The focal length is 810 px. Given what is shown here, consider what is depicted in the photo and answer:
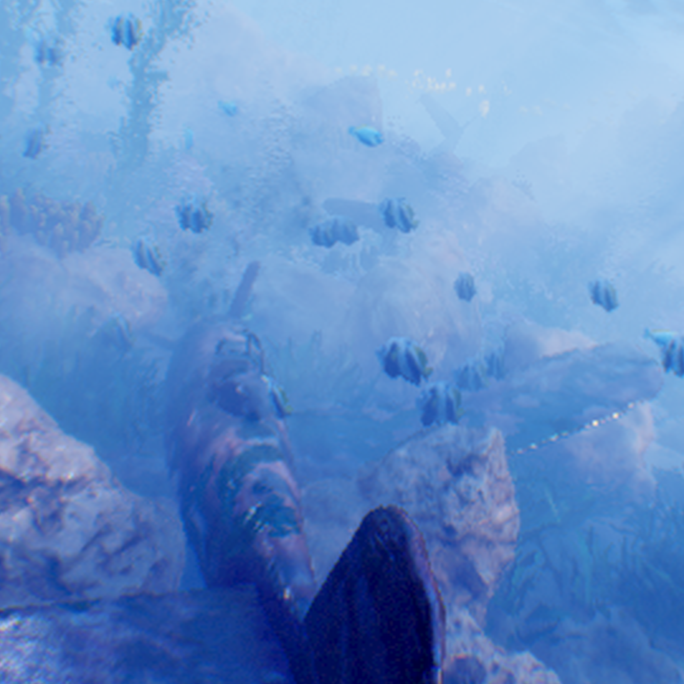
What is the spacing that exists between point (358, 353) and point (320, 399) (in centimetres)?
199

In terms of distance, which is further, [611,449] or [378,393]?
[378,393]

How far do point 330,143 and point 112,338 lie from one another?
14897 mm

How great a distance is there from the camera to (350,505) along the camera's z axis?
349 inches

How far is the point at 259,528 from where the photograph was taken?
653 centimetres

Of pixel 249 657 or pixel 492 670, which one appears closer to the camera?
pixel 249 657

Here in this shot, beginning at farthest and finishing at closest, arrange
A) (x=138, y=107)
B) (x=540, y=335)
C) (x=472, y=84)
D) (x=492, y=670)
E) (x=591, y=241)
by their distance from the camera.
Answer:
1. (x=472, y=84)
2. (x=591, y=241)
3. (x=138, y=107)
4. (x=540, y=335)
5. (x=492, y=670)

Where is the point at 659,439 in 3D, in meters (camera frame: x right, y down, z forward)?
(7.26, 2.14, 18.31)

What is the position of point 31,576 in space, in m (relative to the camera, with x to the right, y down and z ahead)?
(-2.51, 1.84, 7.75)

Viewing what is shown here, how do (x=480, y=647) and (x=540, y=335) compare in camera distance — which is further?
(x=540, y=335)

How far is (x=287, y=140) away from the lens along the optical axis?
81.2ft

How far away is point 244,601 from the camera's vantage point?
5923 millimetres

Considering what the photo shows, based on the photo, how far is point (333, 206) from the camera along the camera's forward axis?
63.5ft

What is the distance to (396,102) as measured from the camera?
66696 mm

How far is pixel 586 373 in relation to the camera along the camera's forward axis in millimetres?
12479

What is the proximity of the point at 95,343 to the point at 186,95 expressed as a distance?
21023 mm

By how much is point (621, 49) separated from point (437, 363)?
177 feet

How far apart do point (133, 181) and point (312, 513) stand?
1403 centimetres

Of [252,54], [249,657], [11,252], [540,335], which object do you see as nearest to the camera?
[249,657]

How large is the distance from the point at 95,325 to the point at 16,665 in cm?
802

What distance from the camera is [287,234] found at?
71.9 feet

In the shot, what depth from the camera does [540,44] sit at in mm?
66821

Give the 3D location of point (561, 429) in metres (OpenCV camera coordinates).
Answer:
(3.05, 1.14, 11.24)
